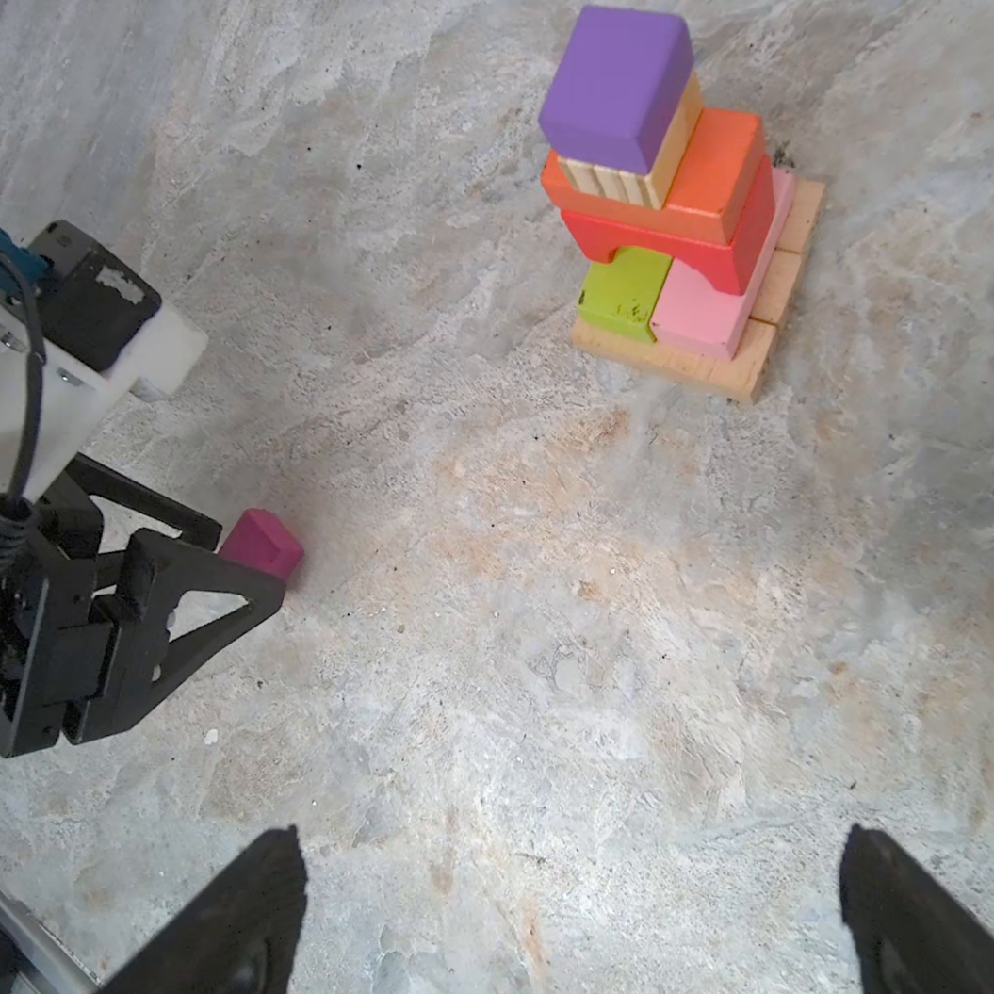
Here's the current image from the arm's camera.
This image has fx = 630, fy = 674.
- Compared with the green block at (622, 286), is the pink block at (257, 542) further right or left in the photo?
(A) right
(B) left
- (B) left
- Keeping the orange block at (723, 157) fixed, does the gripper need to slide rightward to come in line with it?
(A) No
(B) Yes
- (B) Yes
- How far should the purple cube at (628, 58) move left/right, up/down and forward/back, in the camera's frame, to reach where the pink block at (257, 542) is?
(A) left: 15.9 cm, then up: 12.0 cm, then forward: 13.7 cm
(B) left: 15.9 cm, then down: 12.0 cm, then forward: 13.7 cm
(C) right: 15.9 cm, then up: 12.0 cm, then forward: 13.7 cm
(D) right: 15.9 cm, then down: 12.0 cm, then forward: 13.7 cm
- (B) left: 15.9 cm, then down: 12.0 cm, then forward: 13.7 cm
- Vertical direction only, in the image: which way is the green block at (622, 286) from the pink block at (257, 542), up or down?
(A) down
(B) up
- (B) up
- Based on this camera view, which vertical direction (up or down) moves the gripper away from the orange block at (723, 157)?
(A) down
(B) up
- (A) down
- Quick check: if the gripper pushes 28 cm straight ahead, do the fingertips go beyond the orange block at (723, 157)?
(A) Yes
(B) No
- (A) Yes
